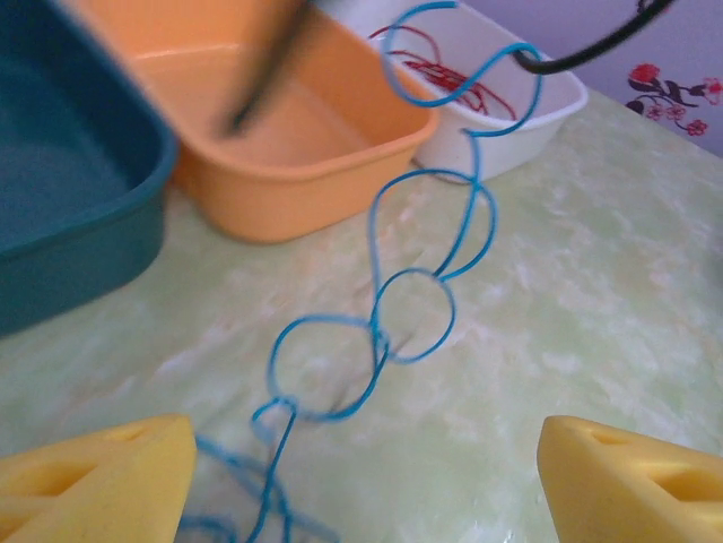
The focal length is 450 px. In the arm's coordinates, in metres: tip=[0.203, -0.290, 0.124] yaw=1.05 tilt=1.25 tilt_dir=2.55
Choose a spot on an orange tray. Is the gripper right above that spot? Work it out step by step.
Orange tray: at (334, 135)
Where the gripper would land: (303, 526)
Offset right in the picture ≈ -0.007 m (as if seen from straight overhead; perspective puts the point's pixel right of the landing spot)
Offset up in the picture ≈ 0.267 m
Picture right, in the arm's axes = (cos(yaw), sin(yaw)) = (cos(1.05), sin(1.05)) = (0.498, 0.867)
Picture up, in the arm's axes = (-sin(yaw), cos(yaw)) = (-0.867, 0.498)
Move = offset right · picture right + offset up · picture up = -0.007 · (0.498, 0.867) + 0.267 · (-0.867, 0.498) = (-0.235, 0.127) m
Target = tip + move = (0.203, -0.290) + (-0.235, 0.127) = (-0.032, -0.163) m
Distance to move = √((-0.235)² + 0.127²) = 0.267 m
Lined up (within 0.02 m)? 0.267 ≥ 0.02, so no
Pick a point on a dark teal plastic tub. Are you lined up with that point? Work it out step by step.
Dark teal plastic tub: at (88, 152)
Where the gripper would land: (303, 526)
Offset right in the picture ≈ -0.156 m
Offset up in the picture ≈ 0.190 m
Picture right, in the arm's axes = (cos(yaw), sin(yaw)) = (cos(1.05), sin(1.05)) = (0.498, 0.867)
Picture up, in the arm's axes = (-sin(yaw), cos(yaw)) = (-0.867, 0.498)
Move = offset right · picture right + offset up · picture up = -0.156 · (0.498, 0.867) + 0.190 · (-0.867, 0.498) = (-0.242, -0.041) m
Target = tip + move = (0.203, -0.290) + (-0.242, -0.041) = (-0.039, -0.331) m
Distance to move = √((-0.242)² + (-0.041)²) = 0.245 m
Lined up (within 0.02 m)? 0.245 ≥ 0.02, so no
